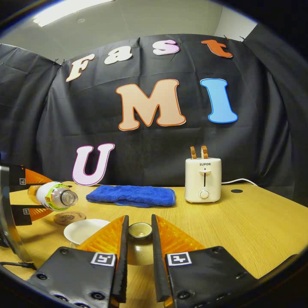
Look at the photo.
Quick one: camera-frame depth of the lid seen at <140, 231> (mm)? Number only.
118
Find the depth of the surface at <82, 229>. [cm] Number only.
17.3
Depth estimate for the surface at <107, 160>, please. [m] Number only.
0.812
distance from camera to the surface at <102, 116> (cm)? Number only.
83.9
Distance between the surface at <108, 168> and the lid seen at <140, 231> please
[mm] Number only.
774
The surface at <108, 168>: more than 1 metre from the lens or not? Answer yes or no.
No.
